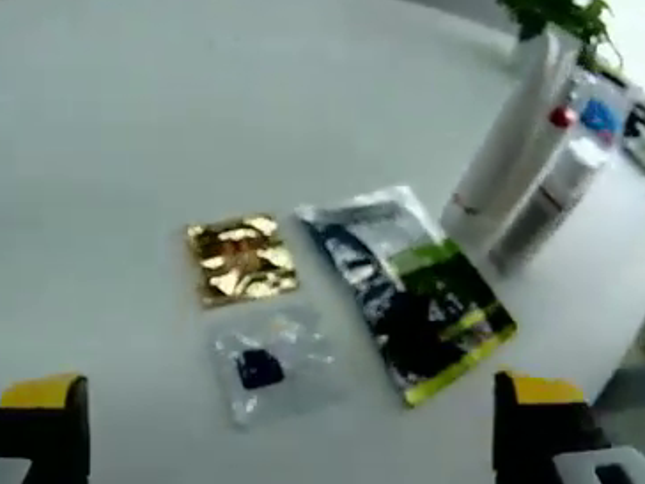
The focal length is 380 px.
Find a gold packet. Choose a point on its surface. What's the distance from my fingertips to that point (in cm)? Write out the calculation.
Where the fingertips would meet: pixel (270, 363), depth ≈ 12.4 cm
Gold packet: pixel (245, 261), depth ≈ 23.6 cm
Forward = object depth - fingertip depth = 23.6 - 12.4 = 11.2 cm
Right of the fingertips ≈ -1.8 cm
Down from the fingertips ≈ -2.3 cm
Straight-line distance = √(forward² + right² + down²) = √(11.2² + (-1.8)² + (-2.3)²) = 11.6 cm
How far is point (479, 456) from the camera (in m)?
0.165
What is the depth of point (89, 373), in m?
0.166
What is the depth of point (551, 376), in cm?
20.7
